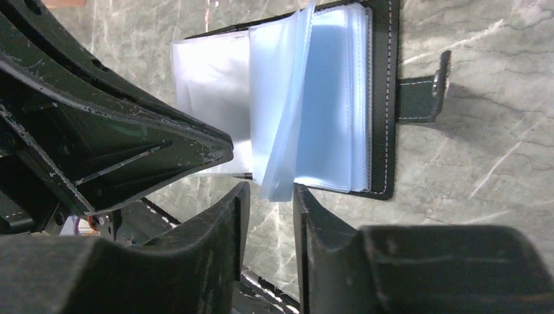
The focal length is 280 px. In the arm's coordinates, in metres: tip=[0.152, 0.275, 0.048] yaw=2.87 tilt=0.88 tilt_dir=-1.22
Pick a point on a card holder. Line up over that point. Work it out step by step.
Card holder: at (420, 98)
Going straight down, the gripper lands at: (300, 178)
Gap right in the image ≈ 0.061 m
Gap up in the image ≈ 0.048 m
Image right, in the arm's axes = (cos(yaw), sin(yaw)) = (cos(2.87), sin(2.87)) = (-0.963, 0.268)
Image up, in the arm's axes = (-sin(yaw), cos(yaw)) = (-0.268, -0.963)
Move = gap right × image right + gap up × image up = 0.061 × (-0.963, 0.268) + 0.048 × (-0.268, -0.963) = (-0.072, -0.030) m
Goal = tip + move = (0.152, 0.275) + (-0.072, -0.030) = (0.080, 0.245) m
Distance to move = √((-0.072)² + (-0.030)²) = 0.078 m
Lined up before moving (within 0.02 m)? 0.078 ≥ 0.02, so no
